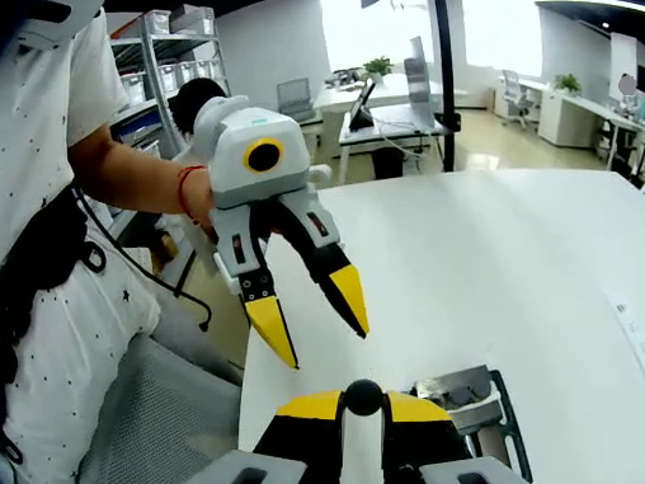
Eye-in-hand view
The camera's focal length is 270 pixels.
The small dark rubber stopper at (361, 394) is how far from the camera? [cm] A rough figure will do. 11 cm
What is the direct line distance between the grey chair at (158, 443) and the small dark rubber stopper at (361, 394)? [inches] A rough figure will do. 11 in
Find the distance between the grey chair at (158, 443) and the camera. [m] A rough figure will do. 0.19 m
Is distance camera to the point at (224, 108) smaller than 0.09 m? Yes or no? no
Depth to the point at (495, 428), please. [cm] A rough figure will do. 18 cm
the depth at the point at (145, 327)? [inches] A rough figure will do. 10 in
